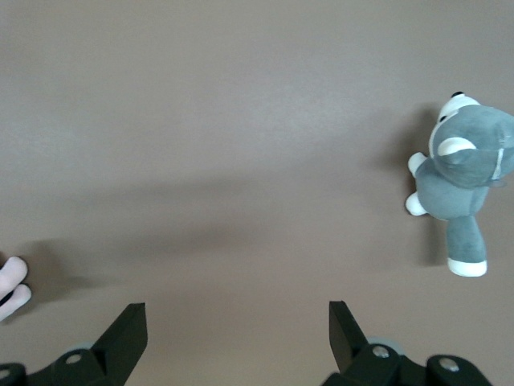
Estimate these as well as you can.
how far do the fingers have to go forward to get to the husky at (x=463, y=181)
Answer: I'd say 0.271 m.
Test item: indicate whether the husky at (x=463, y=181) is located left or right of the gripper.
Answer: Hmm, right.
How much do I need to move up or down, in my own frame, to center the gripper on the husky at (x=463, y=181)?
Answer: Shift 0.046 m up to line up.
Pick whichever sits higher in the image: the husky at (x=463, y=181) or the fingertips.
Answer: In the image, the husky at (x=463, y=181) appears higher than the fingertips.
